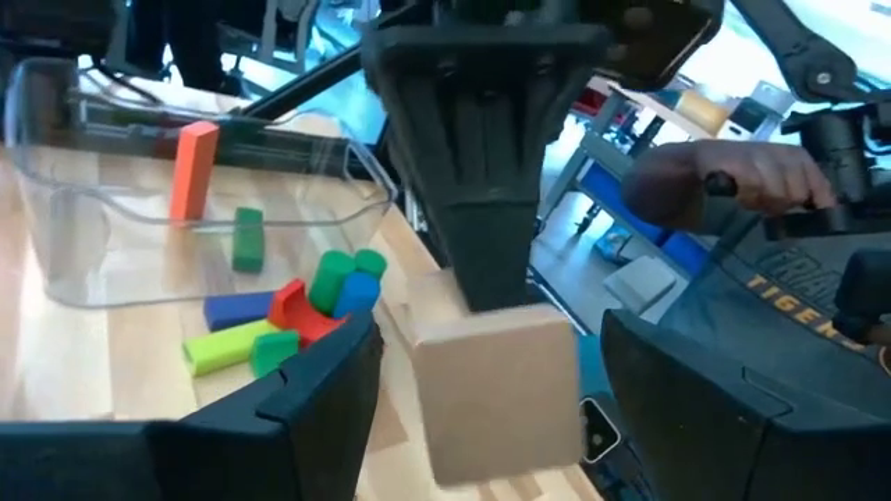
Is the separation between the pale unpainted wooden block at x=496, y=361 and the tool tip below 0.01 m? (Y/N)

N

